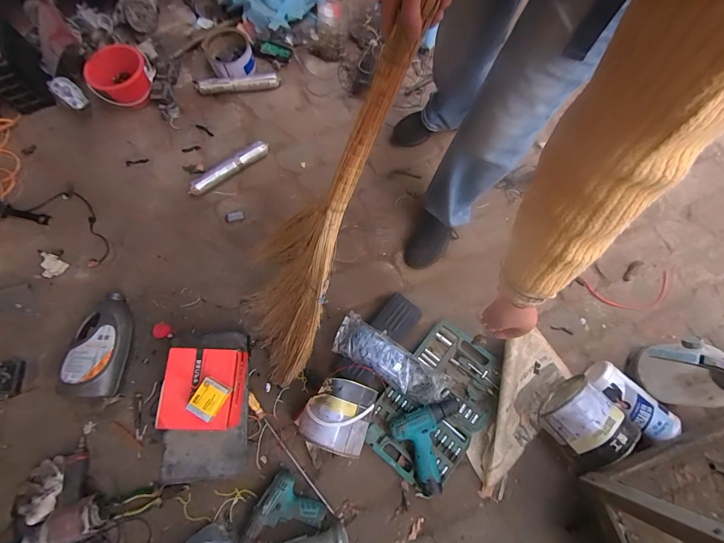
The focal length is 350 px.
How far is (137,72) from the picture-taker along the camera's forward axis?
1105 mm

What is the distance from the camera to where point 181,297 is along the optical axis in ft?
3.256

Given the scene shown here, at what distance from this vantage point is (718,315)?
1.001 metres

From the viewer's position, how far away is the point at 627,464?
0.764 m

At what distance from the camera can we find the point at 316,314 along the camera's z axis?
0.711m

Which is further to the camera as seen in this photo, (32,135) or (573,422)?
(32,135)

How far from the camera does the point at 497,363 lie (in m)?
0.947

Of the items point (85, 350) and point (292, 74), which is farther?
point (292, 74)

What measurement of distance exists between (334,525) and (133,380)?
612mm

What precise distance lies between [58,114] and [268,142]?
0.716 meters

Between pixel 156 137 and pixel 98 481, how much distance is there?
3.209 ft

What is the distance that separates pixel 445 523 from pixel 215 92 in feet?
4.801

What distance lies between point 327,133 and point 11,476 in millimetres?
1208

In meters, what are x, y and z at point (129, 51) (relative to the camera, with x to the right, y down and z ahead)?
(-0.767, -0.729, 1.156)

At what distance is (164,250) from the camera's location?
3.339 ft

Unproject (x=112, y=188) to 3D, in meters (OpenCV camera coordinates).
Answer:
(-0.743, -0.249, 1.043)

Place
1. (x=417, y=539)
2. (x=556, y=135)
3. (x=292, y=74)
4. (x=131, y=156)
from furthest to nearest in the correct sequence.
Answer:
(x=292, y=74) → (x=131, y=156) → (x=417, y=539) → (x=556, y=135)

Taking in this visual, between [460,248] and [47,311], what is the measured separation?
3.832ft

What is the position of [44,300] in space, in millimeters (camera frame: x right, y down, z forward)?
(-861, 79, 951)

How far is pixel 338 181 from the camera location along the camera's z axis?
58.9cm

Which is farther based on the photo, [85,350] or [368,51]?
[368,51]

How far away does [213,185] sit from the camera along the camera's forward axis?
42.41 inches

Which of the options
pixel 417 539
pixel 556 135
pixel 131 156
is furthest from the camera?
pixel 131 156
